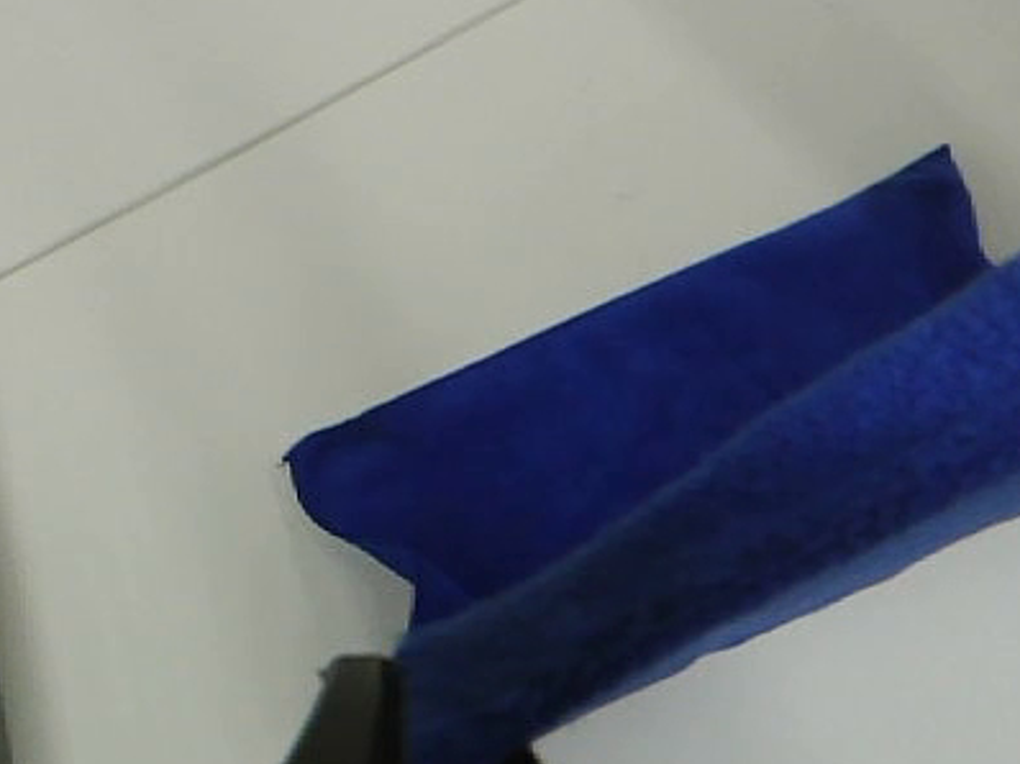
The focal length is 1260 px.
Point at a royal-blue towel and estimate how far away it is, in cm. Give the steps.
Pixel: (485, 473)
Opposite edges: (350, 539), (980, 252)
Span in pixels = √((980 - 350)² + (539 - 252)²) = 692 px
Physical span ≈ 30.4 cm
Depth = focal length · physical span / span in pixels = 1260 · 30.4 / 692 = 55.4 cm
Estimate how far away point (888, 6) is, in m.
0.628
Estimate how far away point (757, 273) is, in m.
0.573
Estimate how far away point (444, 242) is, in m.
0.602
